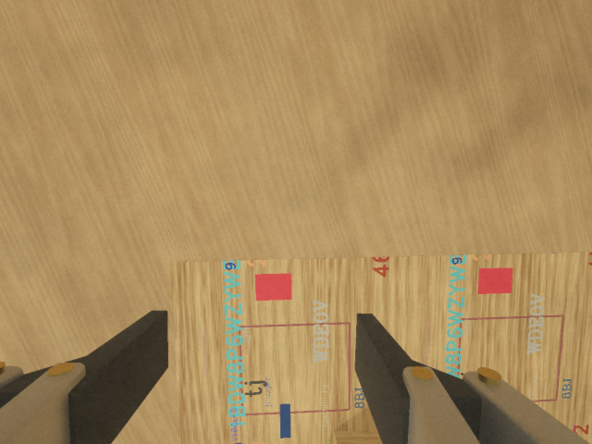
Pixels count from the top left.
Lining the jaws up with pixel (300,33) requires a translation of 16 millimetres right and 152 millimetres up.
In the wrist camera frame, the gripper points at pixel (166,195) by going up.
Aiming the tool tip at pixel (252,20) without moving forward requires 13 millimetres left and 158 millimetres up.
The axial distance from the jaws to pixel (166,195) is 77 millimetres.
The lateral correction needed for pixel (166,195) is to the left.
